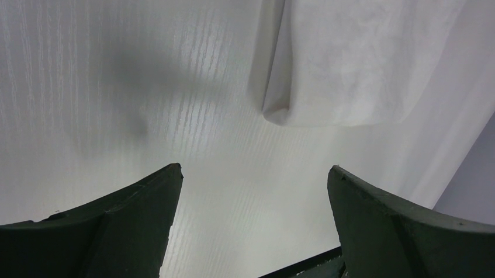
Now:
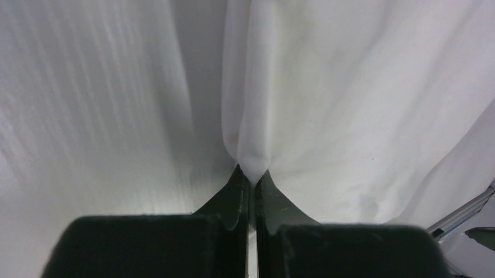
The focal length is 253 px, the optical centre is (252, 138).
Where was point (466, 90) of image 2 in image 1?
[439, 70]
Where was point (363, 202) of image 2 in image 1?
[362, 138]
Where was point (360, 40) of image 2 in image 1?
out of view
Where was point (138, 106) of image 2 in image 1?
out of view
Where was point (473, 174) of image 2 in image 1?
[429, 177]
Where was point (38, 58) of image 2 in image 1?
out of view
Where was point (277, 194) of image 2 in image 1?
on the gripper
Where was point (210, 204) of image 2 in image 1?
on the gripper
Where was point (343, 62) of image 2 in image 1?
out of view
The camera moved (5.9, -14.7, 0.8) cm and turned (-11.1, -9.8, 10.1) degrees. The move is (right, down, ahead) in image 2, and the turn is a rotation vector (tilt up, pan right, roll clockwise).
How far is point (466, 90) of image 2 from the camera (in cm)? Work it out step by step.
Match in image 1: (439, 70)
Lens distortion: small
With the camera's turn undone = (439, 70) rotated by (11.1, 9.8, -10.1) degrees = (516, -50)
Shift in y = -50 − 90 = -140 px
Pixels from centre = -50 − 138 = -188 px
Depth = (focal length × move down − pixels from centre × move ahead) ÷ shift = (253 × (-14.7) − (-188) × 0.8) ÷ (-140) = (-3719.1 − (-150.4)) ÷ (-140) = -3568.7 ÷ (-140) = 25.5 cm
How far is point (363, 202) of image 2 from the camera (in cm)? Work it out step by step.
Match in image 1: (362, 138)
Lens distortion: small
With the camera's turn undone = (362, 138) rotated by (11.1, 9.8, -10.1) degrees = (416, 60)
Shift in y = 60 − 202 = -142 px
Pixels from centre = 60 − 138 = -78 px
Depth = (focal length × move down − pixels from centre × move ahead) ÷ shift = (253 × (-14.7) − (-78) × 0.8) ÷ (-142) = (-3719.1 − (-62.4)) ÷ (-142) = -3656.7 ÷ (-142) = 25.8 cm
